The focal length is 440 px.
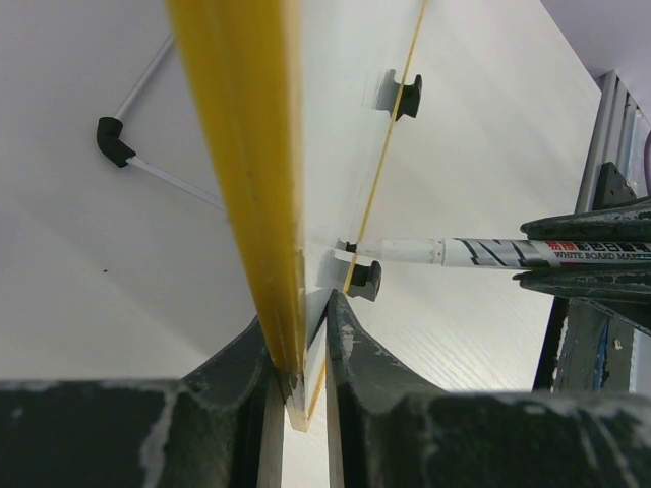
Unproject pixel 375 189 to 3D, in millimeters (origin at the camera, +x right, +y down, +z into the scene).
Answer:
(34, -37, 299)

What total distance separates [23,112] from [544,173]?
0.420 metres

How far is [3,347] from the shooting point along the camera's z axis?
16.8 centimetres

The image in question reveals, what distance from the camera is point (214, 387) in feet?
0.236

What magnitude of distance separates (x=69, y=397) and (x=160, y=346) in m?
0.182

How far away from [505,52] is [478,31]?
0.126 ft

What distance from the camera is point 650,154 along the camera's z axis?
1.718 feet

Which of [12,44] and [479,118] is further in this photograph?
[479,118]

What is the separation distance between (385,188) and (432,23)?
169 mm

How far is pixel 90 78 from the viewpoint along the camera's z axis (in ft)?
0.691

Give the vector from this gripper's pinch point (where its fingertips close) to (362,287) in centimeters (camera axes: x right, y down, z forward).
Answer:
(2.8, 0.6, 10.3)

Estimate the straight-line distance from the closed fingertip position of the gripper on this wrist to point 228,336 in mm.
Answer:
88

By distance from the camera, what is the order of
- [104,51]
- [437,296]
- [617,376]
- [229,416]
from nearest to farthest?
1. [229,416]
2. [104,51]
3. [437,296]
4. [617,376]

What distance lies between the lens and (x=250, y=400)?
0.062 metres

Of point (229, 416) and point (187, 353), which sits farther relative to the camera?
point (187, 353)

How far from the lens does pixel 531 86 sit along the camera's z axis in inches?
17.49

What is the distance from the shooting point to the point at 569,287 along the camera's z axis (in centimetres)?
14.3

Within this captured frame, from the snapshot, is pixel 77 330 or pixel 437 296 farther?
pixel 437 296

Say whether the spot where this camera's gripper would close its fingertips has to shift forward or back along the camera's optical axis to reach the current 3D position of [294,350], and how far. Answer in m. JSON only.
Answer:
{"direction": "back", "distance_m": 0.058}

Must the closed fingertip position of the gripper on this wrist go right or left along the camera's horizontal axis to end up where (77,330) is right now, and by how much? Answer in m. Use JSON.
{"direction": "left", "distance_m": 0.099}

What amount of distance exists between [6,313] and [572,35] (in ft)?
1.876

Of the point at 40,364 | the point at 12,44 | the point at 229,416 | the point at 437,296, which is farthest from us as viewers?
the point at 437,296

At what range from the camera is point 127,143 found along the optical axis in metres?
0.213

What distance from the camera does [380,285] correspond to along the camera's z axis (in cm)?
28.5

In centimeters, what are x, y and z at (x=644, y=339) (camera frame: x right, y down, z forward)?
(34.3, 10.2, 48.0)

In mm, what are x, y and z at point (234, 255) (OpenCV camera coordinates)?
(-49, 6, 233)

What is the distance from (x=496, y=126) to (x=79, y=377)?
0.377 meters
